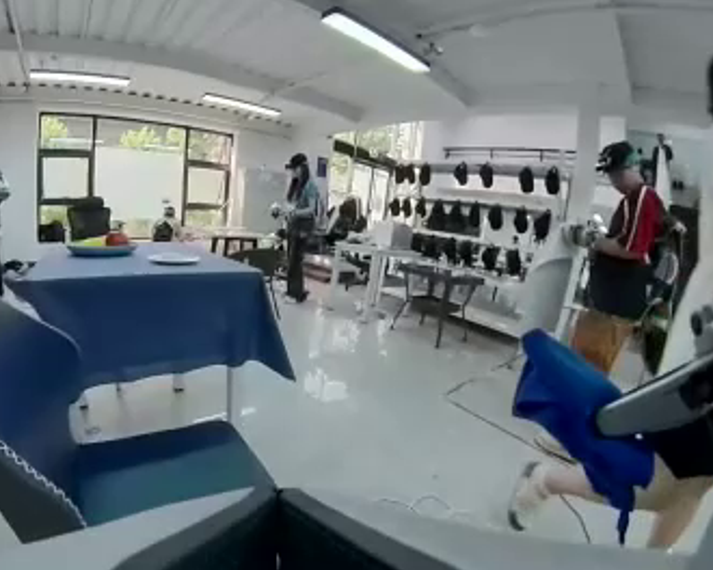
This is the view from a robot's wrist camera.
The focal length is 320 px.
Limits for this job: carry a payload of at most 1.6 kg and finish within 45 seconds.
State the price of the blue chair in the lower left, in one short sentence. The photo doesn't show what the chair cost, so I can't tell.
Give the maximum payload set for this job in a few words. At most 1.6 kg
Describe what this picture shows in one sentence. A bright white room with a glossy floor holds a table covered in a blue cloth, several chairs, shelves hung with dark items, and a few people, two of them standing and wearing caps.
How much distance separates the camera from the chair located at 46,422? It's about 34cm away.
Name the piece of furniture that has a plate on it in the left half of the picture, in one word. Table
